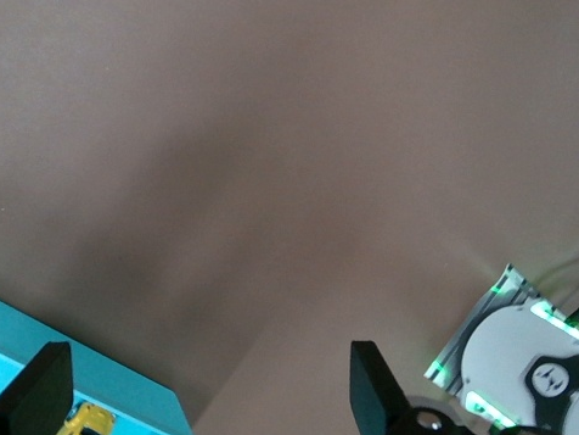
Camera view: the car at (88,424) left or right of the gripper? left
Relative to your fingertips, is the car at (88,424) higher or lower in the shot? lower
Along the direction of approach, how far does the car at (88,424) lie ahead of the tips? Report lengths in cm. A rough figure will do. 29
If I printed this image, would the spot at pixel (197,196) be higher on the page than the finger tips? yes
